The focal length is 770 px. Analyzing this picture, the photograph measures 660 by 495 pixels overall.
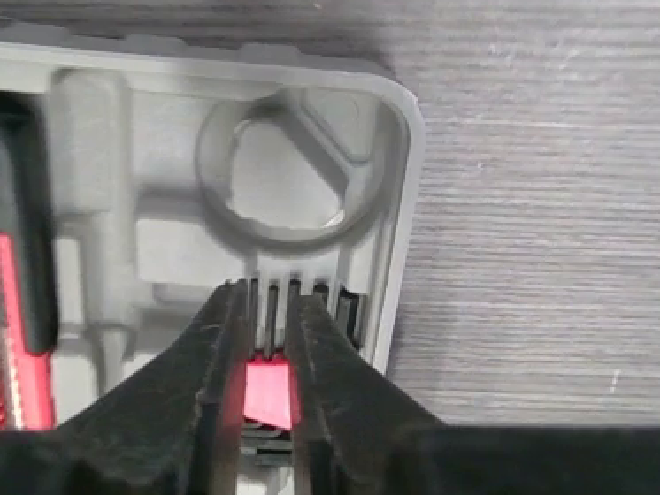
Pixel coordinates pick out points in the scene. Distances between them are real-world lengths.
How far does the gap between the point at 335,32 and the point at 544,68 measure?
5.0 cm

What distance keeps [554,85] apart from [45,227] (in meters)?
0.128

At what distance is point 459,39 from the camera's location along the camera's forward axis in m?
0.177

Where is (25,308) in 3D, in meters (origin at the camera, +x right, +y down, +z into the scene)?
(-0.077, 0.015, 0.188)

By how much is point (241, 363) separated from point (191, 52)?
7.3 centimetres

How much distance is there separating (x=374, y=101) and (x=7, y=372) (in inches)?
4.76

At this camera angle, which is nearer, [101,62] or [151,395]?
[151,395]

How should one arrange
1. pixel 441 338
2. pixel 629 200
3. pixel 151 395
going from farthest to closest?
1. pixel 441 338
2. pixel 629 200
3. pixel 151 395

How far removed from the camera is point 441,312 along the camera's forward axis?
0.706ft

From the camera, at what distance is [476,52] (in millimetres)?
179

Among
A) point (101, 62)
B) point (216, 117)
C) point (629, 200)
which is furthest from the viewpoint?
point (629, 200)

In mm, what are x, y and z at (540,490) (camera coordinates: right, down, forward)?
(9, 10, 34)

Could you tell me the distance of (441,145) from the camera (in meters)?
0.190

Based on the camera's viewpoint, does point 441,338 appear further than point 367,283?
Yes

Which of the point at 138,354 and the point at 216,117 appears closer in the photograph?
the point at 216,117

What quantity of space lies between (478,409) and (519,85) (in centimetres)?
10.0

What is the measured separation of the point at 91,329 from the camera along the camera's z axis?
8.07 inches

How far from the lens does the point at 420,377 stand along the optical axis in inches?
8.94

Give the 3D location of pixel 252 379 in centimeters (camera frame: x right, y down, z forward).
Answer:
(-2.1, 3.5, 20.7)

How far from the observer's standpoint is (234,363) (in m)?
0.112

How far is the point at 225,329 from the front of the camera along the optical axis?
0.382 ft

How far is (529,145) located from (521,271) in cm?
3.6

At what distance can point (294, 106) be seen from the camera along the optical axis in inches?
7.12
